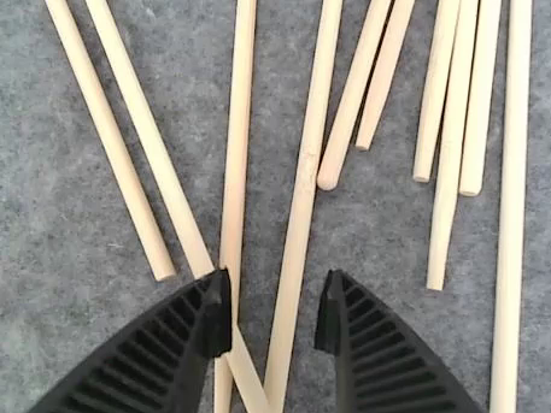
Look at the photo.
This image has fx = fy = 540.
Depth comparison between the spot at pixel (244, 367) and the spot at pixel (74, 165): which is farther? The spot at pixel (74, 165).
Estimate depth: the loose chopsticks at (380, 70). 16 cm.
how far away is the spot at pixel (305, 379) from the camera in this shot 14 cm.
how far away is the spot at pixel (458, 0) from the camera in this shot 16 cm.
Distance from the loose chopsticks at (380, 70) to the spot at pixel (305, 379)? 9 cm.
